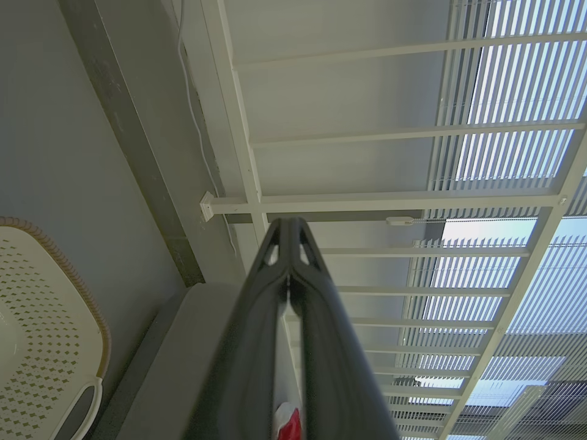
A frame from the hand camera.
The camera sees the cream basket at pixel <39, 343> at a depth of 41.9cm.
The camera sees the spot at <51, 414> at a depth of 36.2cm.
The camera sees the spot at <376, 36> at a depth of 78.7cm.
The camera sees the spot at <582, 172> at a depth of 73.4cm.
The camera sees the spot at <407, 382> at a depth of 157.3cm.
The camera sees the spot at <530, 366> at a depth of 145.4cm.
